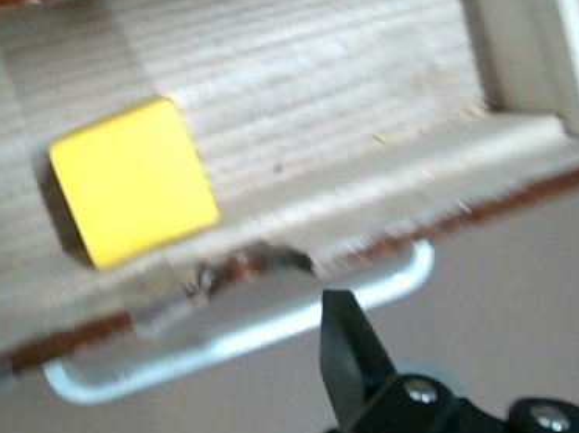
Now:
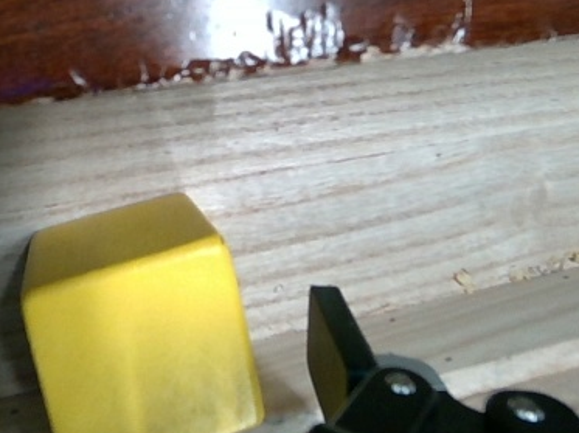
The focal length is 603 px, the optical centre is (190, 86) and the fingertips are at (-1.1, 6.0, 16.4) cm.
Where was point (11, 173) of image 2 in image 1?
[37, 96]
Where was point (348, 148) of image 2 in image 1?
[274, 50]
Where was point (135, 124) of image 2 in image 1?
[117, 52]
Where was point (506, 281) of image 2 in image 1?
[419, 137]
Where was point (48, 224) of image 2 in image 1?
[68, 128]
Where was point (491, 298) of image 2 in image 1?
[405, 148]
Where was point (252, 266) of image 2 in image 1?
[216, 143]
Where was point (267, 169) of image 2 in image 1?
[217, 72]
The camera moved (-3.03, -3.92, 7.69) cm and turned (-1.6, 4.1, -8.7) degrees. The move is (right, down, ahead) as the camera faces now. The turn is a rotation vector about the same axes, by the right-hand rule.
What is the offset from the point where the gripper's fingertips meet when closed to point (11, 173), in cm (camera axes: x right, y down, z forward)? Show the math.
Match in image 1: (37, 96)
Lens distortion: small
With the camera's turn undone = (37, 96) rotated by (1.6, -4.1, 8.7) degrees = (-8, 52)
Parallax in y = 52 - 173 = -121 px
Pixels from centre = 52 - 86 = -34 px
Depth = (focal length × move down - pixels from centre × move ahead) / parallax = (603 × (-3.92) - (-34) × 7.69) / (-121) = (-2363.76 - (-261.46)) / (-121) = -2102.3 / (-121) = 17.4 cm
Right of the camera = (x - centre x) × depth / focal length = (11 - 190) × 17.4 / 603 = -5.2 cm
Down from the camera = (y - centre y) × depth / focal length = (173 - 86) × 17.4 / 603 = 2.5 cm
From the fingertips = (right, down, depth) - fingertips = (-5.2, 2.5, 17.4) - (-1.1, 6.0, 16.4) = (-4.1, -3.5, 1.0) cm
Between the fingers? no
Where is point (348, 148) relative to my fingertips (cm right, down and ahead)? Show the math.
Match in image 1: (274, 50)
Lens distortion: small
With the camera's turn undone = (274, 50) rotated by (1.6, -4.1, 8.7) degrees = (236, 43)
Parallax in x = 236 - 348 = -112 px
Pixels from centre = 236 - 190 = 46 px
Depth = (focal length × move right - pixels from centre × move ahead) / parallax = (603 × (-3.03) - 46 × 7.69) / (-112) = (-1827.09 - 353.74) / (-112) = -2180.83 / (-112) = 19.5 cm
Right of the camera = (x - centre x) × depth / focal length = (348 - 190) × 19.5 / 603 = 5.1 cm
Down from the camera = (y - centre y) × depth / focal length = (148 - 86) × 19.5 / 603 = 2.0 cm
From the fingertips = (right, down, depth) - fingertips = (5.1, 2.0, 19.5) - (-1.1, 6.0, 16.4) = (6.2, -4.0, 3.1) cm
Between the fingers? no
